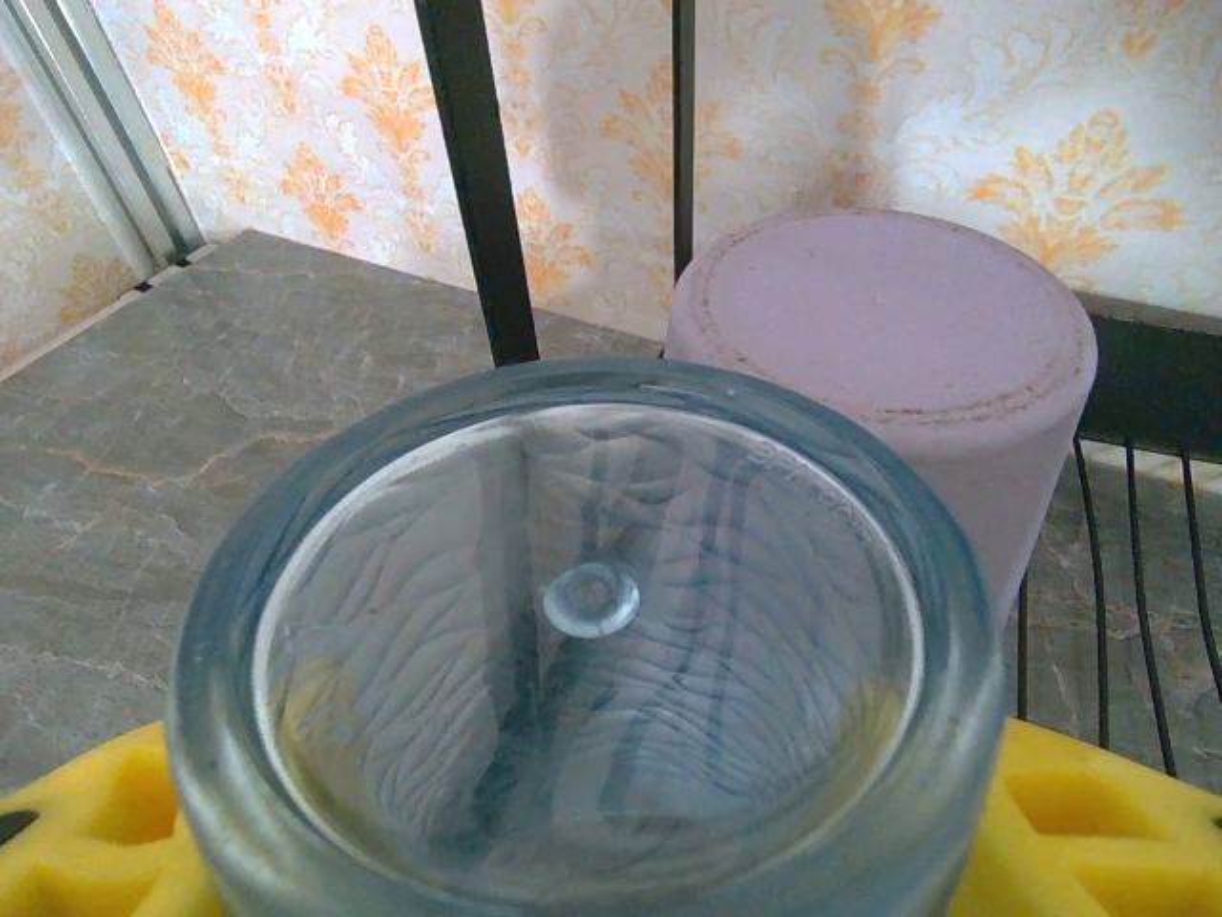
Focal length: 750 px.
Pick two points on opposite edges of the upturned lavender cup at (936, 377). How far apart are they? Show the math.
Physical size ≈ 6.0 cm
Opposite edges: (749, 226), (1058, 476)
Apparent size = √((1058 − 749)² + (476 − 226)²) = 397 px
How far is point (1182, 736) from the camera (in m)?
0.21
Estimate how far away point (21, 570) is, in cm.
28.1
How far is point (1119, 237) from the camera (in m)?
0.24
